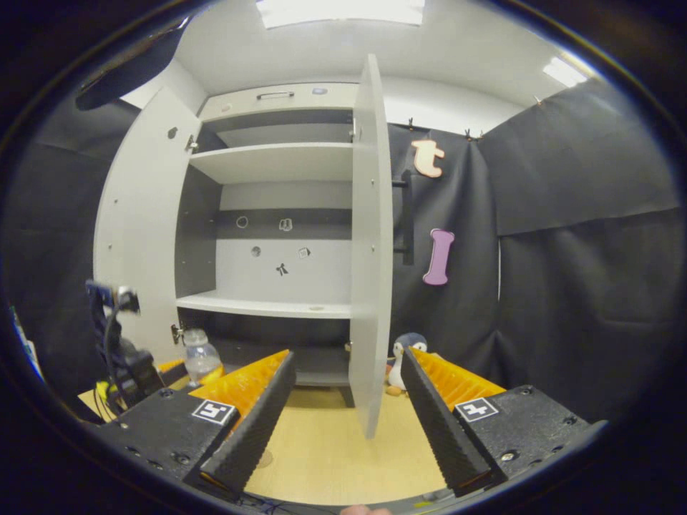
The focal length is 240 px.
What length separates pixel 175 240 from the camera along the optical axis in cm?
48.5

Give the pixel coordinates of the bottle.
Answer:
(197, 357)

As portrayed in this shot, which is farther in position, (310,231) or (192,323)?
(310,231)

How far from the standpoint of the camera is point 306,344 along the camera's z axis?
2.649 feet

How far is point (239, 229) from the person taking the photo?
30.27 inches

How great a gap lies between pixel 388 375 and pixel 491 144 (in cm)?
140.2

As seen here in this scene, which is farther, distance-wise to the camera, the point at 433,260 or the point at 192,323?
the point at 433,260

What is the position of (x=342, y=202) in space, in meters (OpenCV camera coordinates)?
(-0.003, -0.218, 0.786)

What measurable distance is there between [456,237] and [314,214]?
27.60 inches

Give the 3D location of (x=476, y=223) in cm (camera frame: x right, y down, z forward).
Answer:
(67.2, -19.9, 101.6)

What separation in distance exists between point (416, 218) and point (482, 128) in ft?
3.043

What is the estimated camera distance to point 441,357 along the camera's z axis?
1.022 meters

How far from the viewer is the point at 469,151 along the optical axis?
3.416 feet

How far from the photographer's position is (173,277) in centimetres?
47.6

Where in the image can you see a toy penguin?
(397, 376)

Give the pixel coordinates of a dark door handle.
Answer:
[408,215]

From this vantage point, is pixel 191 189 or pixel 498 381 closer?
pixel 191 189

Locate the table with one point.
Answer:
(327, 458)

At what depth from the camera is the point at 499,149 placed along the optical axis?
2.926 ft

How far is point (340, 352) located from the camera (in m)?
0.741

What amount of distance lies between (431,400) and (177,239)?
0.645 metres
